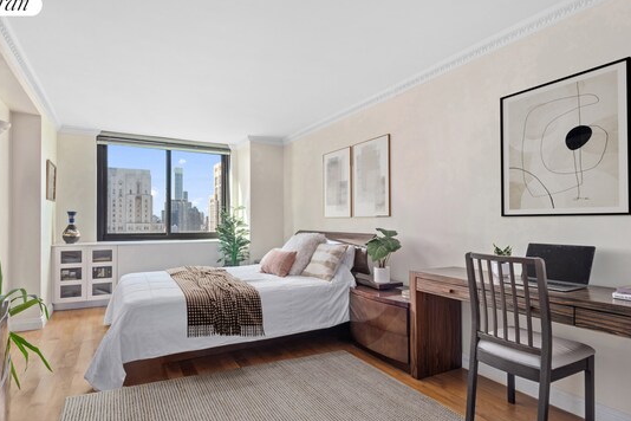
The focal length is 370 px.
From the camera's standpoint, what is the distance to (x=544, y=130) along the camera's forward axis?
2463 millimetres

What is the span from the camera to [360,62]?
3029 millimetres

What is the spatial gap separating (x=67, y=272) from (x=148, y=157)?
1989 mm

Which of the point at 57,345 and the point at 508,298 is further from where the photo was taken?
the point at 57,345

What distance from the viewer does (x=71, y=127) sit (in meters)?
4.72

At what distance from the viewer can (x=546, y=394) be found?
1.75 meters

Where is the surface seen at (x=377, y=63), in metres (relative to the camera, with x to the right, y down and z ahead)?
(0.50, -1.19, 3.07)

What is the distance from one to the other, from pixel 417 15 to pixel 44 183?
4000 mm

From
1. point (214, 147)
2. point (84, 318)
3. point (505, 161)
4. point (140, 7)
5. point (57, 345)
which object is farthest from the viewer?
point (214, 147)

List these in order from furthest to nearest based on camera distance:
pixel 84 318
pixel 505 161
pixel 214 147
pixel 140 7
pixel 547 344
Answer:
pixel 214 147 → pixel 84 318 → pixel 505 161 → pixel 140 7 → pixel 547 344

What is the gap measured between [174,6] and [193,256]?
378 cm

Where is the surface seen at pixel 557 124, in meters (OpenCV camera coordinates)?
(1.49, -0.53, 2.40)

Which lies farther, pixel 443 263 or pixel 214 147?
pixel 214 147

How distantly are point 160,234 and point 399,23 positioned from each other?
14.9 ft

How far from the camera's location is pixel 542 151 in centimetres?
247

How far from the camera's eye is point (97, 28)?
2370 millimetres

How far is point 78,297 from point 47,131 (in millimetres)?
2066

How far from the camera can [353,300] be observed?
132 inches

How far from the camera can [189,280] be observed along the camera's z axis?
10.9 ft

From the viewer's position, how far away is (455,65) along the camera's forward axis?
3008 millimetres

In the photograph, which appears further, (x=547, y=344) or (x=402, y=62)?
(x=402, y=62)

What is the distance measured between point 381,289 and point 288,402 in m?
1.36

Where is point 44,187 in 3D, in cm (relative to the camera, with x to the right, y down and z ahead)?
(-297, -25, 383)
